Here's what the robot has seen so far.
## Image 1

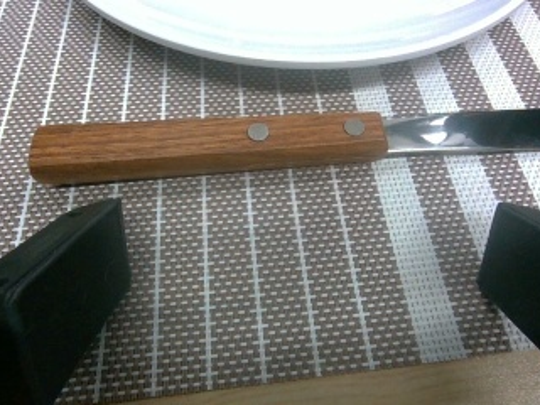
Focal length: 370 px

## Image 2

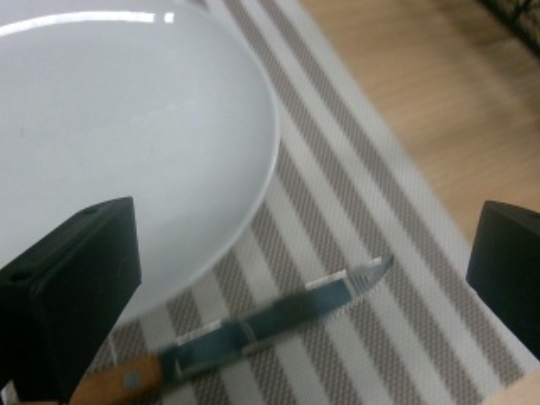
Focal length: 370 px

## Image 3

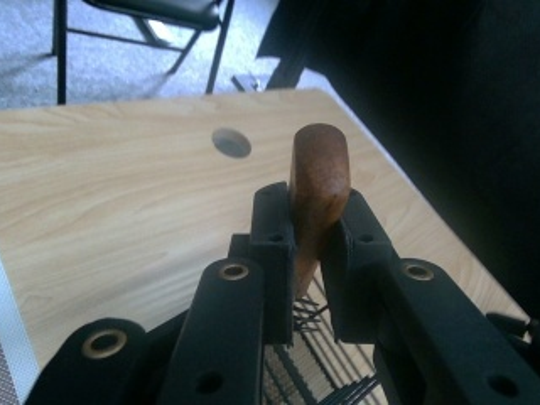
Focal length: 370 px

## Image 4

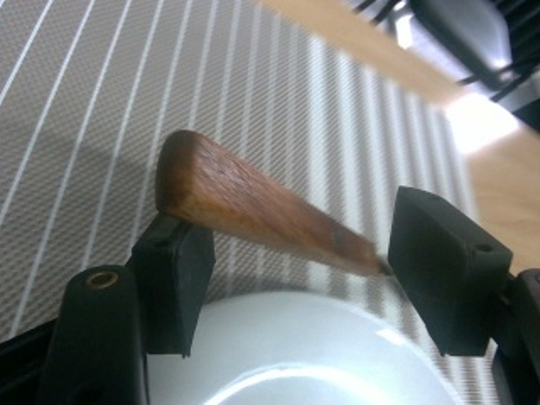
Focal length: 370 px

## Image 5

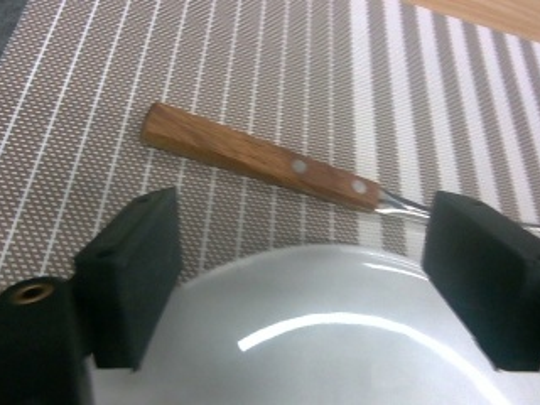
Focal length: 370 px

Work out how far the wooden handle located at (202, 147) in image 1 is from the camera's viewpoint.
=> I'd estimate 99 millimeters.
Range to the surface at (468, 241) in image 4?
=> It's roughly 74 millimeters from the lens.
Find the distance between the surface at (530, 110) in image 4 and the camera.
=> 1319 millimeters, roughly.
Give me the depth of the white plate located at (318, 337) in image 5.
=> Its depth is about 127 millimeters.
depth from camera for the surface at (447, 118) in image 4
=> 296 millimeters, roughly.
